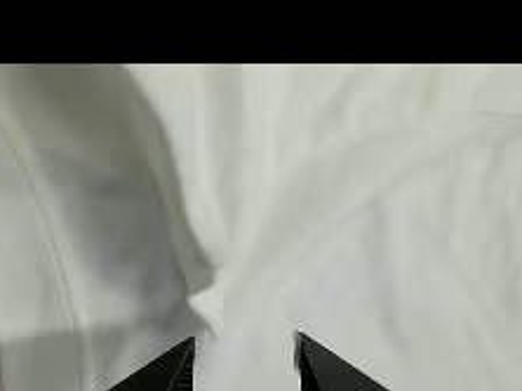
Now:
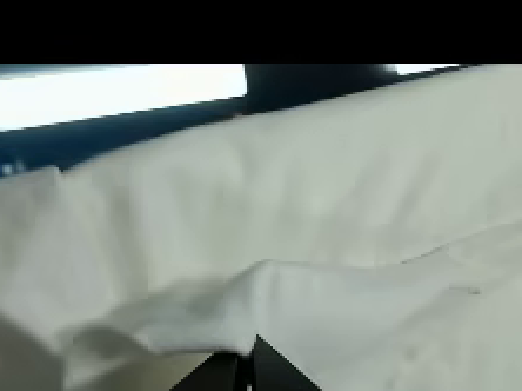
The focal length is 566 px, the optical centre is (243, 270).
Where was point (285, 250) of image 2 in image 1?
[374, 139]
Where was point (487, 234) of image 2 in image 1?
out of view
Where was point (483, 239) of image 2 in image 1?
out of view
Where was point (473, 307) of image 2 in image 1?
out of view
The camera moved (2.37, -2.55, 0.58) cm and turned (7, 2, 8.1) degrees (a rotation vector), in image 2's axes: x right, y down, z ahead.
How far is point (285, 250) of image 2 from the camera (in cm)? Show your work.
Match in image 1: (374, 139)
Lens distortion: small
With the camera's turn undone = (374, 139) rotated by (-7, -2, -8.1) degrees = (336, 195)
Disparity in y = 195 − 250 = -55 px
Pixels from centre = 195 − 270 = -75 px
Depth = (focal length × move down − pixels from centre × move ahead) ÷ disparity = (566 × (-2.55) − (-75) × 0.58) ÷ (-55) = (-1443.3 − (-43.5)) ÷ (-55) = -1399.8 ÷ (-55) = 25.5 cm
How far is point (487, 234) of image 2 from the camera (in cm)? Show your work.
Match in image 1: out of view, so can't triangulate
Estimated depth ≈ 32.9 cm
